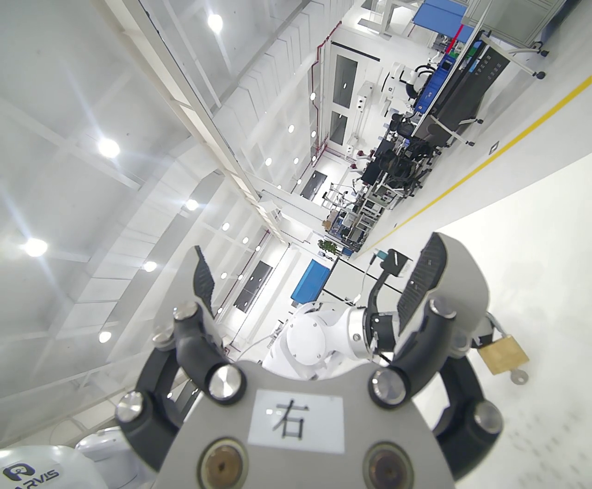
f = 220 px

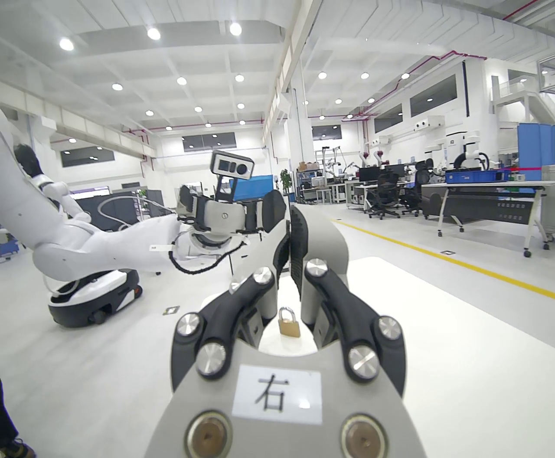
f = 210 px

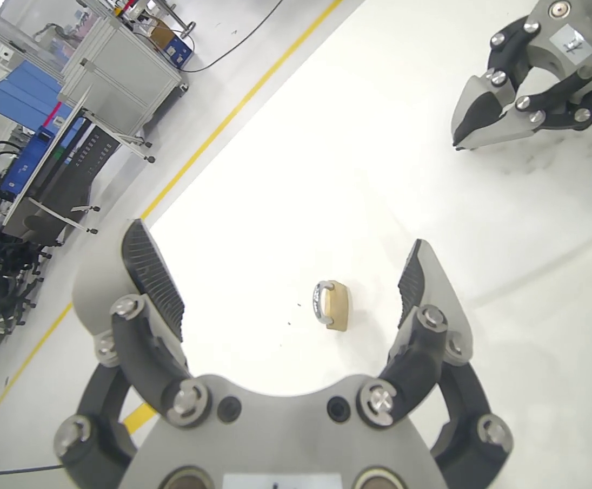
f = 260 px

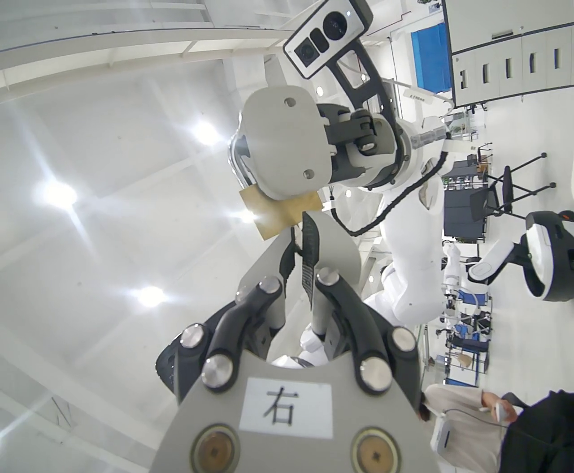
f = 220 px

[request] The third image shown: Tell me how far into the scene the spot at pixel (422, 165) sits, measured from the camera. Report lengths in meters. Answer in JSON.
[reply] {"estimate_m": 0.27}
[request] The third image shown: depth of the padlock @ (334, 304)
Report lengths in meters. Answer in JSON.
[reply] {"estimate_m": 0.25}
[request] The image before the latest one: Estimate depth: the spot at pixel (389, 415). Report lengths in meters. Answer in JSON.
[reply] {"estimate_m": 0.06}
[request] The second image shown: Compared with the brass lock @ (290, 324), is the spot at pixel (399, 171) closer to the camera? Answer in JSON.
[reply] {"estimate": false}
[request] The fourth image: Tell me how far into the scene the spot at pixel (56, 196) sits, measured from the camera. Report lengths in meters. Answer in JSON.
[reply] {"estimate_m": 2.27}
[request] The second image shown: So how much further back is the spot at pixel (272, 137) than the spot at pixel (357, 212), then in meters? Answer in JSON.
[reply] {"estimate_m": 1.81}
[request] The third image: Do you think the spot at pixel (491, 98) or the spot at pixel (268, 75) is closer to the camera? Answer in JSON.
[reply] {"estimate": "spot at pixel (491, 98)"}
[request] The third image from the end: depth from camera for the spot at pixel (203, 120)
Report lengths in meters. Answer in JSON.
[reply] {"estimate_m": 6.77}
